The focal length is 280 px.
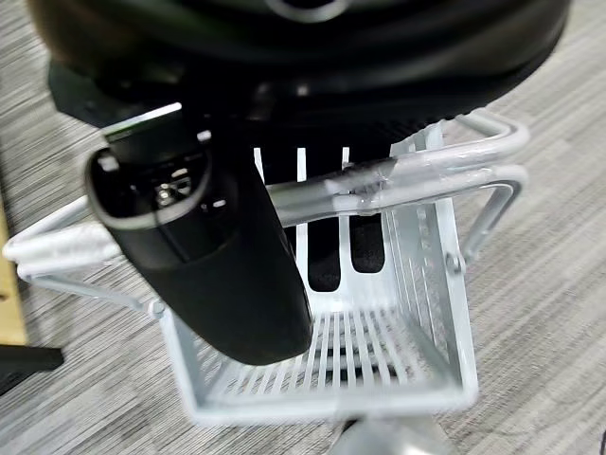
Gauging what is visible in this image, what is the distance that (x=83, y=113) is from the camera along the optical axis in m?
0.055

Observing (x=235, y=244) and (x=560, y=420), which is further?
(x=560, y=420)

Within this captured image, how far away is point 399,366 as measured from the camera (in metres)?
0.326

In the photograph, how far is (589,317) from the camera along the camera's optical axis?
1.904ft

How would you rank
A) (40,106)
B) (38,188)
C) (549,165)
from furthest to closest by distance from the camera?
1. (40,106)
2. (38,188)
3. (549,165)

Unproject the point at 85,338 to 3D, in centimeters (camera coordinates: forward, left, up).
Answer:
(72.8, 55.1, -26.0)

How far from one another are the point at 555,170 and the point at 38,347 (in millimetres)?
1297

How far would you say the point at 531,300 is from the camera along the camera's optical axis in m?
0.606

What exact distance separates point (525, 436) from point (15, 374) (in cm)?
115.8

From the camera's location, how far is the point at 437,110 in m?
0.064

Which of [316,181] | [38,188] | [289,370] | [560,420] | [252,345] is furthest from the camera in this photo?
[38,188]

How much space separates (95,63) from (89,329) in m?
0.900

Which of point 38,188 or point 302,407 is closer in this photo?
point 302,407

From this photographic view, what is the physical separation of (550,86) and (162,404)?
130.8 cm

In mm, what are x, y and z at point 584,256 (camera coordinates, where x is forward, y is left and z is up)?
(622, -618, -43)

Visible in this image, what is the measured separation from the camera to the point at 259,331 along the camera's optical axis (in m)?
0.076

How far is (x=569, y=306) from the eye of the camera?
59.2 cm

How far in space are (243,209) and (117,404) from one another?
0.827m

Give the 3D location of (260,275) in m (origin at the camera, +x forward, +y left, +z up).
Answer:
(0.068, 0.010, -0.009)

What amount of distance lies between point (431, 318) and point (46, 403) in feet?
2.930

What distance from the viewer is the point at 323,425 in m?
0.585

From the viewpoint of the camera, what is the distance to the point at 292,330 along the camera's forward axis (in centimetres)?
8.1

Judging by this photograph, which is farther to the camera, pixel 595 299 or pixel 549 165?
pixel 549 165
